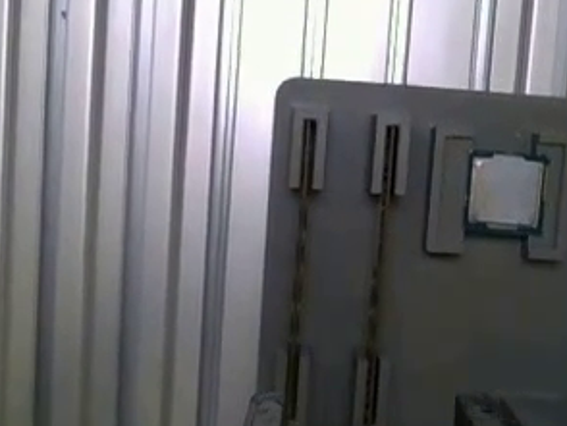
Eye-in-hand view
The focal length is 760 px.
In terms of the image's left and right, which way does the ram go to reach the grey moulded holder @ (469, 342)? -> Right.
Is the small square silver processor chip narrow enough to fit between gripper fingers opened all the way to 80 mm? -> Yes.
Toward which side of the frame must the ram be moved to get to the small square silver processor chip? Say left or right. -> Right.
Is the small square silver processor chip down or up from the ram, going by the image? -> Up.
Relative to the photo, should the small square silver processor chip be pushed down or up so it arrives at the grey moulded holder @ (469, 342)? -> Down.
